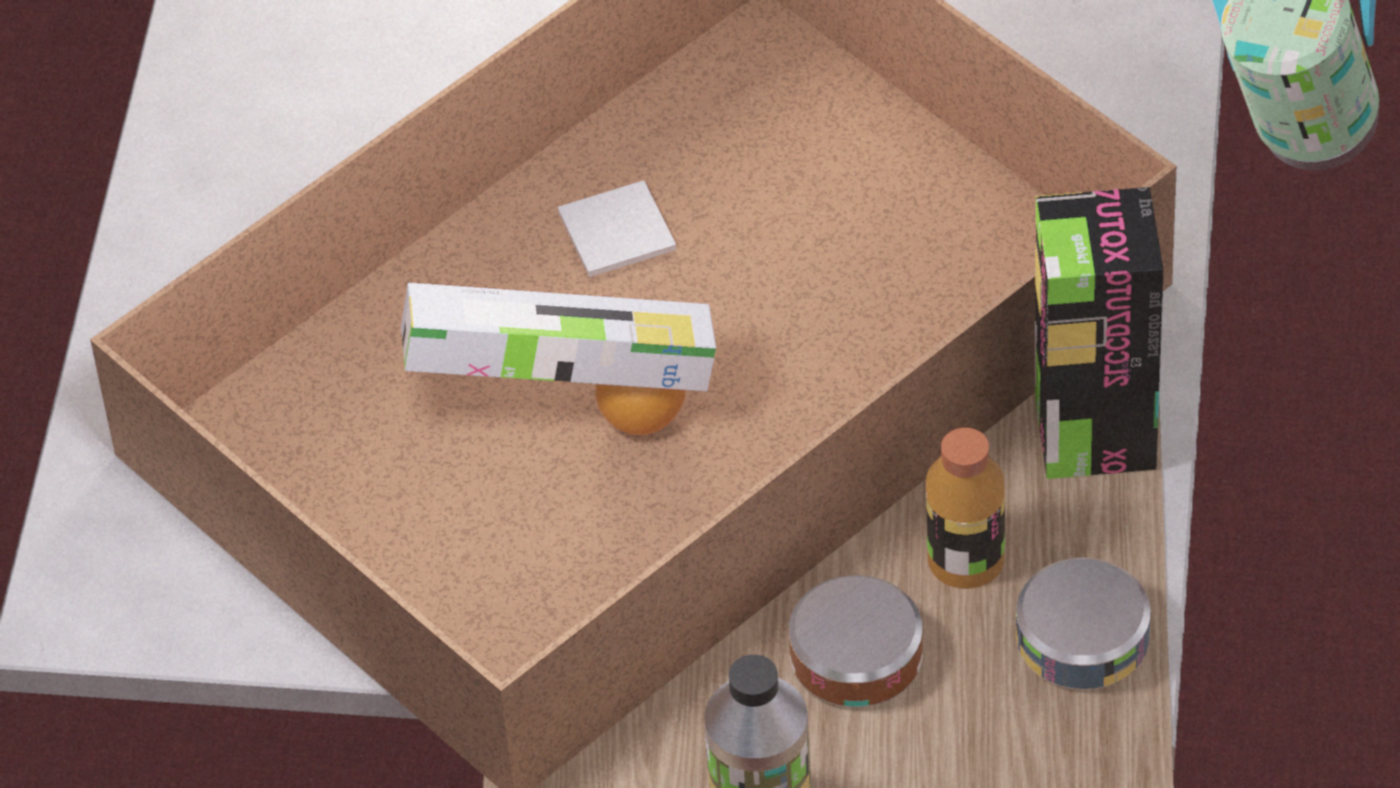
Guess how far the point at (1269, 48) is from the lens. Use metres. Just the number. 3.35
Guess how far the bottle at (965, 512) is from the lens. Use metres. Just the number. 3.25
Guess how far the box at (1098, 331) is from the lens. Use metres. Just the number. 3.25
